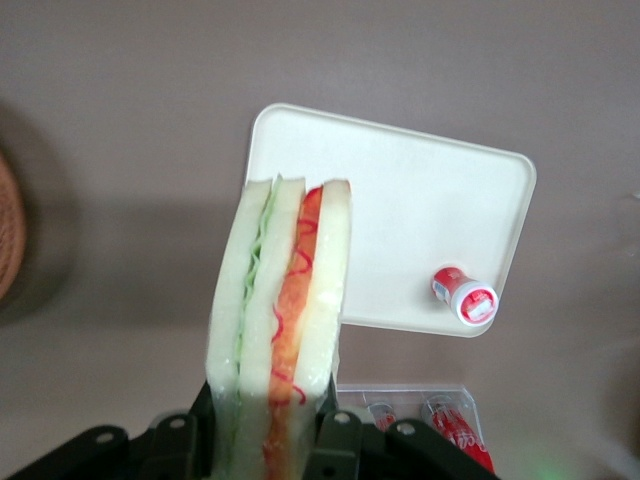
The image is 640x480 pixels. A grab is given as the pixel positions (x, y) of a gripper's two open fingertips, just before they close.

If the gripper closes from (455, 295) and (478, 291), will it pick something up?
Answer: No

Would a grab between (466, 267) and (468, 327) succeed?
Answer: Yes

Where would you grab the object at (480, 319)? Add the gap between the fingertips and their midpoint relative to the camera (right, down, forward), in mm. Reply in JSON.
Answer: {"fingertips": [[448, 320], [487, 275]], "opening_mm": 76, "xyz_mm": [186, 68, 496]}

